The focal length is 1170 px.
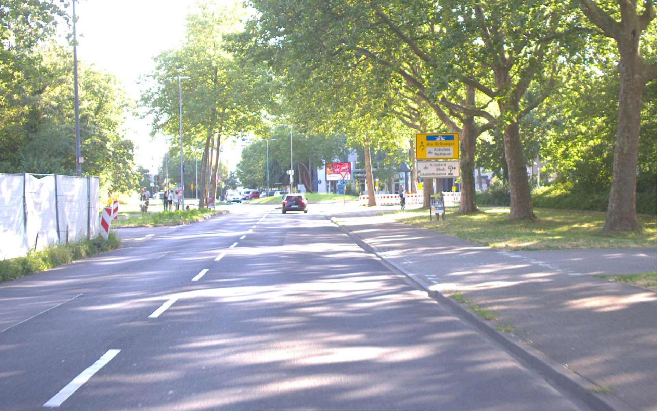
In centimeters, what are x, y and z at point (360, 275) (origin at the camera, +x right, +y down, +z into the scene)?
(69, 149, 2353)

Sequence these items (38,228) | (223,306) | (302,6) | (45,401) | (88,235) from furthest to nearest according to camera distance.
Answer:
(302,6)
(88,235)
(38,228)
(223,306)
(45,401)

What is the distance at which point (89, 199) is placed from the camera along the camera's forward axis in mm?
31320

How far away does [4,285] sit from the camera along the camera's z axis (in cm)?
2118

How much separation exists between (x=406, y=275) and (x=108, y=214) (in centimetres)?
1373

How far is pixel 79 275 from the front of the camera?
2533 cm

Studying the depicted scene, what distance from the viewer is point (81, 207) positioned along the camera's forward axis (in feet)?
99.8

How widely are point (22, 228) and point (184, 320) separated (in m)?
10.1

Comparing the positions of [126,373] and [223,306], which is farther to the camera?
[223,306]

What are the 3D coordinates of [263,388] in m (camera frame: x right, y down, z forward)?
(-0.54, 1.60, 10.07)

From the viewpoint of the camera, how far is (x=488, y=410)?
29.8 feet

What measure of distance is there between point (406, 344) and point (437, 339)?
1.63ft

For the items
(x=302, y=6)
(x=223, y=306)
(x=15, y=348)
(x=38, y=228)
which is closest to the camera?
(x=15, y=348)

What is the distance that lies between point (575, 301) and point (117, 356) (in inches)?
291

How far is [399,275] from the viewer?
23.5 metres

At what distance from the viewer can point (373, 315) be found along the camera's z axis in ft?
52.4

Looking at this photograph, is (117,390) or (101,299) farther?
(101,299)

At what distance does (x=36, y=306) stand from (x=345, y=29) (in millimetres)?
25879

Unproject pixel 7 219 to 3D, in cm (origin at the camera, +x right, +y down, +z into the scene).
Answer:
(-641, 35, 2358)

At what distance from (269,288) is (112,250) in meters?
13.1

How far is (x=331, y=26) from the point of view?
148ft

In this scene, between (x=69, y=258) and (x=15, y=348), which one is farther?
(x=69, y=258)

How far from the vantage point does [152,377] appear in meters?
10.7
